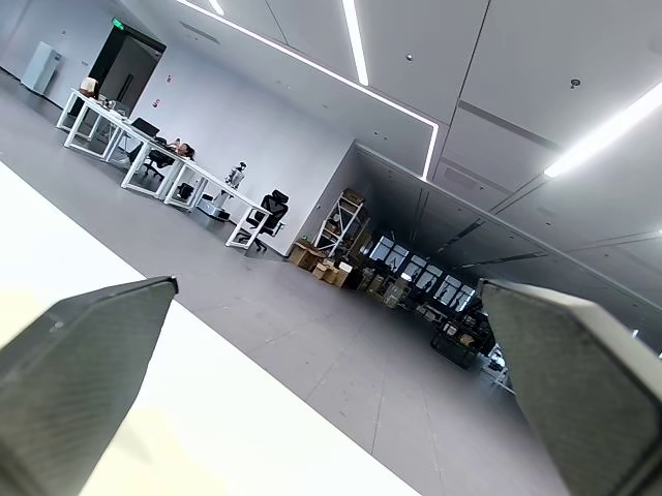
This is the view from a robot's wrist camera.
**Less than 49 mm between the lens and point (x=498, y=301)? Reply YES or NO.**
NO

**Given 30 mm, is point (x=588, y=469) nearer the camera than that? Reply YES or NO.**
NO

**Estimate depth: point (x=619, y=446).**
57 mm

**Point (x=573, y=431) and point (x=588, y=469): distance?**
10 mm

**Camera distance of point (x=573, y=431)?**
64 mm

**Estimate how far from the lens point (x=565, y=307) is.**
67 mm

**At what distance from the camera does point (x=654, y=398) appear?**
51 mm

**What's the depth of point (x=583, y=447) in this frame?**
63 mm

